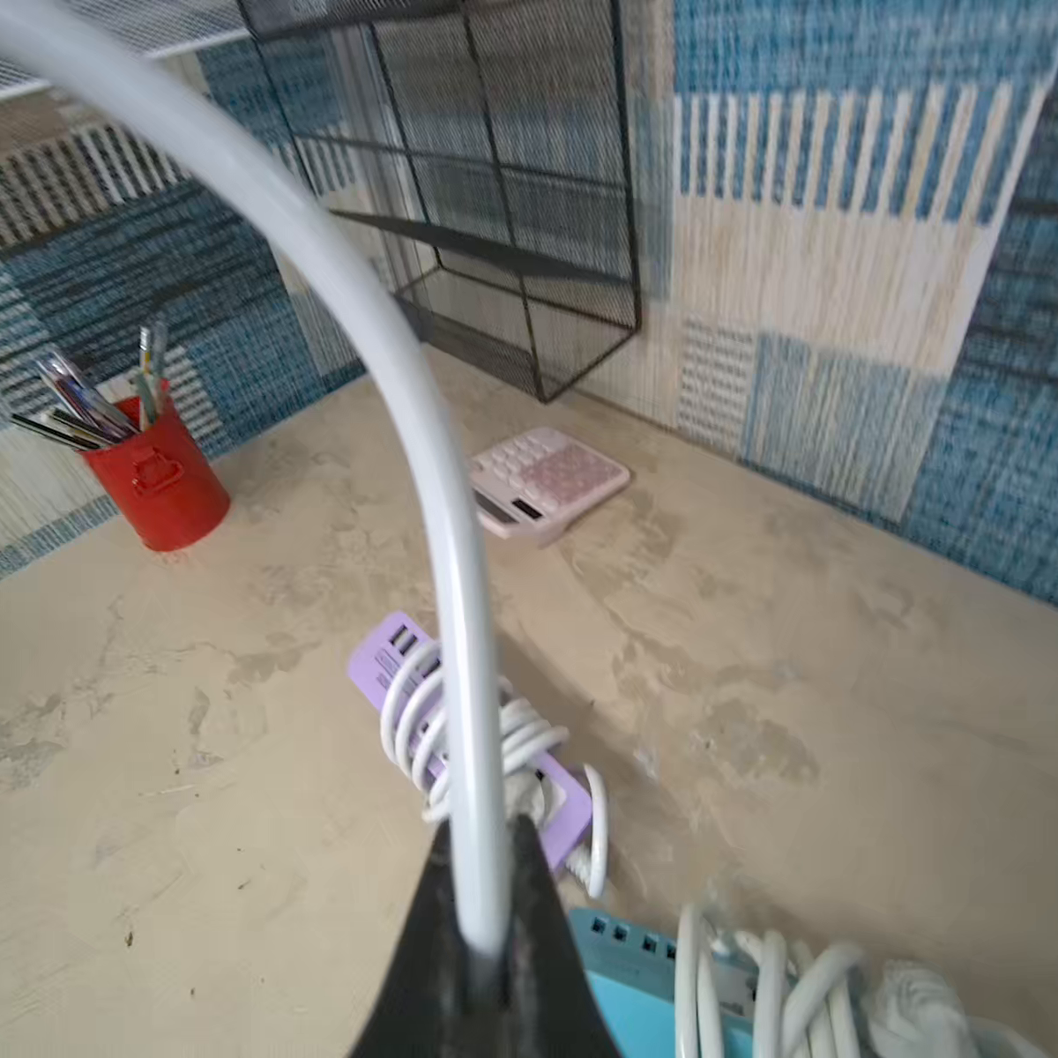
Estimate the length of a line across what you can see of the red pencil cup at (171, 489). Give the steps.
Real size ≈ 10.8 cm
Edge pixels: (135, 437), (203, 535)
Size in pixels = sqrt((203 - 135)^2 + (535 - 437)^2) = 119 px
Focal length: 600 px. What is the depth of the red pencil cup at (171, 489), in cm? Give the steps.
Distance = focal length * real size / size in pixels = 600 * 10.8 / 119 = 54.5 cm
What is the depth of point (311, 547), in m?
0.55
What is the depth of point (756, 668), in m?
0.37
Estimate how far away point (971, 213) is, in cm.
32.5
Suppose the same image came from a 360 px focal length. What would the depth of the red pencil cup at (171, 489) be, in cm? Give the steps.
Distance = focal length * real size / size in pixels = 360 * 10.8 / 119 = 32.7 cm
